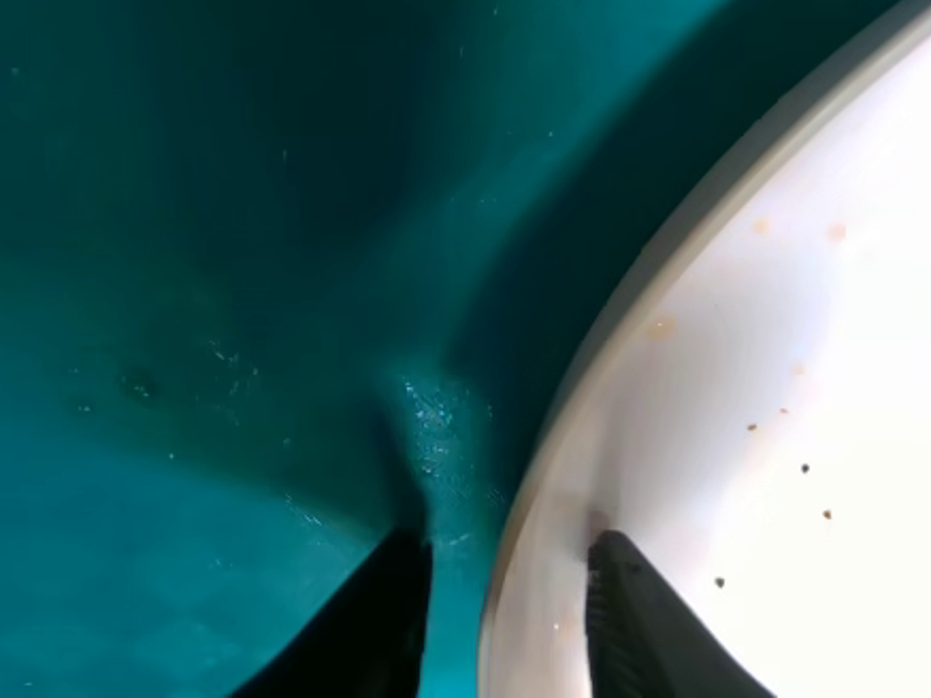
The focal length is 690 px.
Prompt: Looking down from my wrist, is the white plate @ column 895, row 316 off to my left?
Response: no

